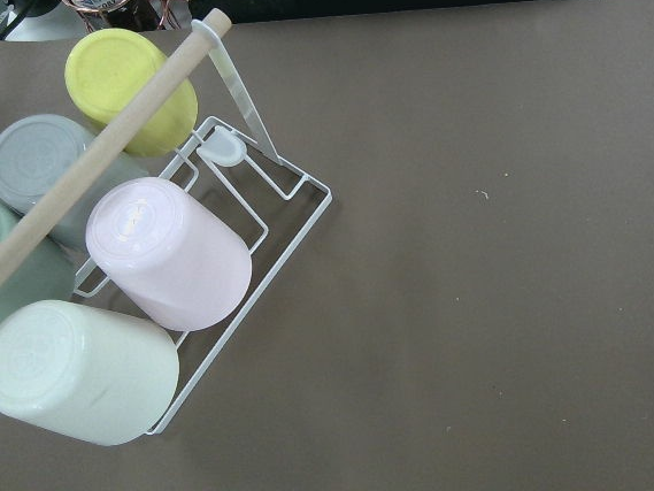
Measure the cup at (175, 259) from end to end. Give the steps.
True size ≈ 10.0 cm
Opposite edges: (105, 196), (232, 310)
Apparent size = sqrt((232 - 105)^2 + (310 - 196)^2) = 171 px
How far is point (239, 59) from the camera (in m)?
0.496
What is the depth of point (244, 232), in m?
0.440
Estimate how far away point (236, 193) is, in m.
0.355
